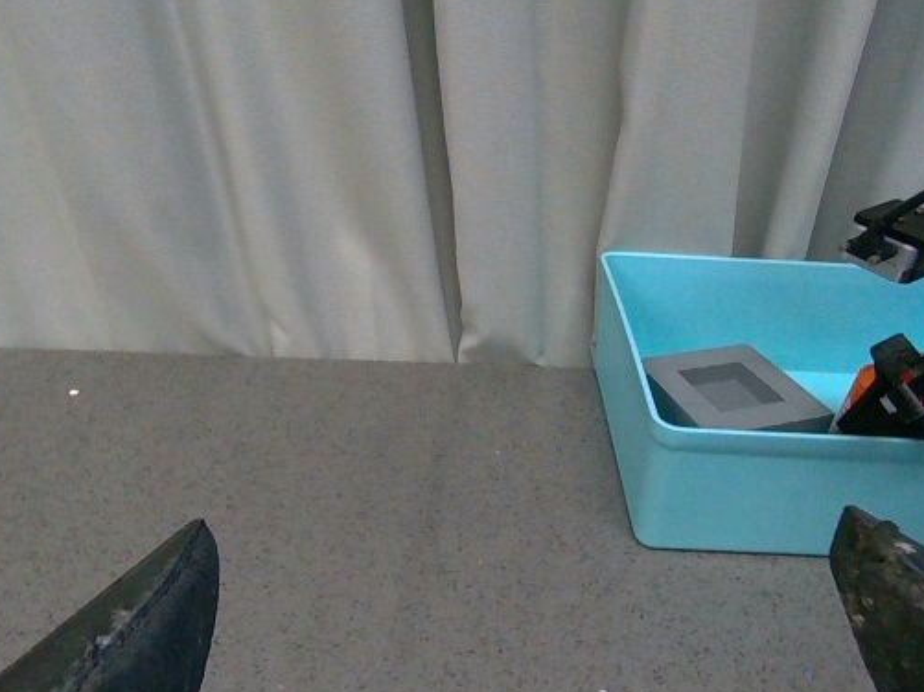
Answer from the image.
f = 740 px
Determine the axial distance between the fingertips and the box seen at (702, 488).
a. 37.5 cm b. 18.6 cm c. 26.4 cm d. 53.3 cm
c.
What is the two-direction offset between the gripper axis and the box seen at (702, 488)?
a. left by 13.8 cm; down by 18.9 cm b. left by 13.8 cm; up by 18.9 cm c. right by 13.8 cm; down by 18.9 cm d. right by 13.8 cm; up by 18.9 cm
c.
